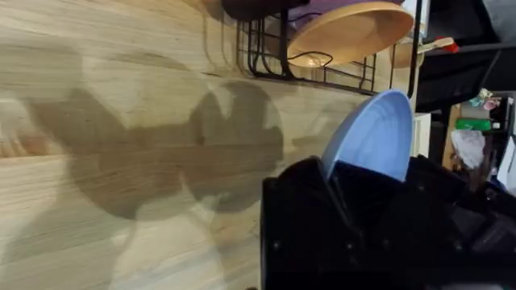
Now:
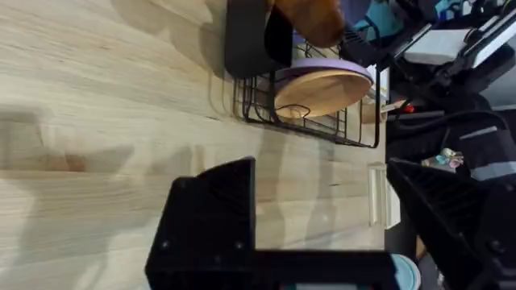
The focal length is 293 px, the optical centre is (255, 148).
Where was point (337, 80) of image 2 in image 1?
[370, 18]
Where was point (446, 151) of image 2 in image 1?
[482, 91]
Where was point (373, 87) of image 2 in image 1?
[413, 23]
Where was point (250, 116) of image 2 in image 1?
[258, 68]
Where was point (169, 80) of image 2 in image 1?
[150, 28]
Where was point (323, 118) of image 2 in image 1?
[348, 65]
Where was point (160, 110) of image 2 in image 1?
[140, 69]
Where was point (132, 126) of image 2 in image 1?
[105, 93]
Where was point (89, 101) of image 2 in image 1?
[40, 63]
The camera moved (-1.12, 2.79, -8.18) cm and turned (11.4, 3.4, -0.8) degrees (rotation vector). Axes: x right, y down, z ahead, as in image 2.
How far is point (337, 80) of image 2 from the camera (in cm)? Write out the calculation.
In image 1: (370, 18)
Lens distortion: small
Corrected for the turn = (370, 18) rotated by (-11.4, -3.4, 0.8) degrees = (345, 86)
Shift in x = 345 - 337 = 8 px, too small to triangulate
Depth by eye ~ 51.7 cm
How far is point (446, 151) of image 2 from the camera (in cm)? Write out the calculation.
In image 1: (482, 91)
Lens distortion: small
Corrected for the turn = (482, 91) rotated by (-11.4, -3.4, 0.8) degrees = (452, 154)
Shift in x = 452 - 446 = 6 px, too small to triangulate
Depth by eye ~ 194.5 cm
